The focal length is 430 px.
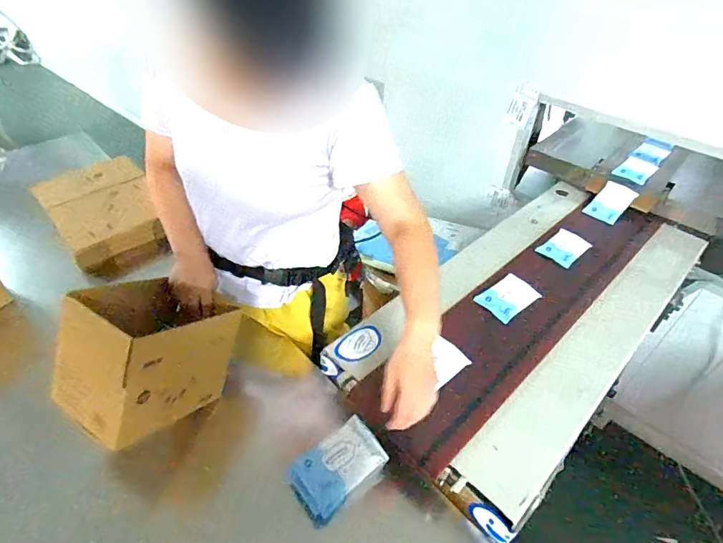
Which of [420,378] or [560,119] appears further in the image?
[560,119]

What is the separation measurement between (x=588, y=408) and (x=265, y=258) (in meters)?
0.642

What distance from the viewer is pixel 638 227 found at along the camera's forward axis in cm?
130.0

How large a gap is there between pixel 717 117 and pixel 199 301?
5.669 feet

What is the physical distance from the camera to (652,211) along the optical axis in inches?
52.85

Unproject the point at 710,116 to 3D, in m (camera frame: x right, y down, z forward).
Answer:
(1.189, -0.528, 1.459)

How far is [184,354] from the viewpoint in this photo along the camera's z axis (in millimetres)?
687

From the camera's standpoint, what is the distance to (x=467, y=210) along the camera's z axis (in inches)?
70.58

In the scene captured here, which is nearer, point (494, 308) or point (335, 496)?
point (335, 496)

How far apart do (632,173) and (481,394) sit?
104.3cm

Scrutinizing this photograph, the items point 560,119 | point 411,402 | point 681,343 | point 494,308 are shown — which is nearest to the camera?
point 411,402

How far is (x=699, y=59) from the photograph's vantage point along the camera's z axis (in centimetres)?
147.1

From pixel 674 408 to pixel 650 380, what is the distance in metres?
0.123

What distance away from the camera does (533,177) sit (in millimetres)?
1597

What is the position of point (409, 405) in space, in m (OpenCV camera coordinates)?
(0.070, 0.196, 0.630)

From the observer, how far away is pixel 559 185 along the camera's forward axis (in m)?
1.470

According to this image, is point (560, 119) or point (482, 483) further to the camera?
point (560, 119)

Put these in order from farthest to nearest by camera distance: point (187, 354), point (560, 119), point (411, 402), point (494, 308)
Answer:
point (560, 119)
point (494, 308)
point (187, 354)
point (411, 402)

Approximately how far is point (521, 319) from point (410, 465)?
1.252 ft

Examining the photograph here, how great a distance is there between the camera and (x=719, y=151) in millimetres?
1434

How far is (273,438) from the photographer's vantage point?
998 mm

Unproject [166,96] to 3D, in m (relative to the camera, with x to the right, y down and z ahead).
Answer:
(-0.339, -0.304, 0.743)

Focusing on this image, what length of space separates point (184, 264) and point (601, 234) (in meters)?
1.161
